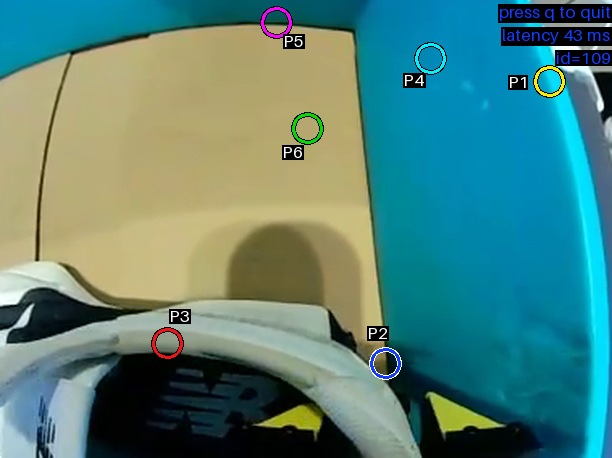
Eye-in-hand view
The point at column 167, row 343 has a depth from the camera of 3.1 inches.
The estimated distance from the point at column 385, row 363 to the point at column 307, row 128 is 5.8 inches.
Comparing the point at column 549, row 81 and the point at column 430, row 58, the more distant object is the point at column 430, row 58.
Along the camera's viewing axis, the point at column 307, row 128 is 7.9 inches out.
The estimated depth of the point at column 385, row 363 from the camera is 7.1 inches.
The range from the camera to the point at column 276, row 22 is 8.2 inches.
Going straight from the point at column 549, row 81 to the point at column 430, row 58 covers 2.6 inches.
